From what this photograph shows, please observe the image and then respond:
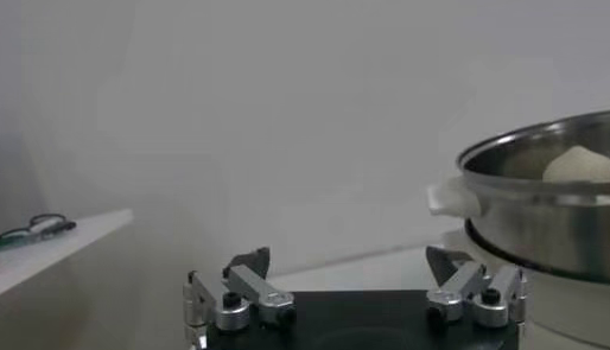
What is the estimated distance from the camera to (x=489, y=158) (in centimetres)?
45.3

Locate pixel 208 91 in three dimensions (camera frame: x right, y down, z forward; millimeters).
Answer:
(-182, -157, 748)

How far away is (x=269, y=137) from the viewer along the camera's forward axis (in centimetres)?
75.1

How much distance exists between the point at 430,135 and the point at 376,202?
0.161 meters

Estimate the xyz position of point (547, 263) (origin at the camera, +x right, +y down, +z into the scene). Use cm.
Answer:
(18.3, 6.7, 28.6)

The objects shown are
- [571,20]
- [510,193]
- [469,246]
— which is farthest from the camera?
[571,20]

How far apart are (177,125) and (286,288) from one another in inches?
14.66

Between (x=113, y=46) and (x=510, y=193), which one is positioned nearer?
(x=510, y=193)

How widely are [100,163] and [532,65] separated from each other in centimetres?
84.1

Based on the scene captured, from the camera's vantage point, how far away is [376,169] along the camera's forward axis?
2.429ft

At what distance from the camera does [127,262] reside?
2.729 ft

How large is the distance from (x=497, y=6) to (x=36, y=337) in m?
1.152

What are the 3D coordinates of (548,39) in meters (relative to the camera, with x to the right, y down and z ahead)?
(0.433, -0.240, 0.662)

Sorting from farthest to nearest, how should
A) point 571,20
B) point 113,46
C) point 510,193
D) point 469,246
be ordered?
point 113,46, point 571,20, point 469,246, point 510,193

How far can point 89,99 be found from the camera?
2.544 ft

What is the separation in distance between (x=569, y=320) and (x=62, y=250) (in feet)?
1.874

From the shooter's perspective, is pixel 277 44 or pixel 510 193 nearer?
pixel 510 193

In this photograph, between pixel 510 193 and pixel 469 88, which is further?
pixel 469 88

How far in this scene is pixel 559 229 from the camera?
27.0 centimetres

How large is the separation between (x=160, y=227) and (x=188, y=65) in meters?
0.326

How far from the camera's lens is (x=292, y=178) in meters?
0.761

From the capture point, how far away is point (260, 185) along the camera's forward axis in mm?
771

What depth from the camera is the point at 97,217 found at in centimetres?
69.3
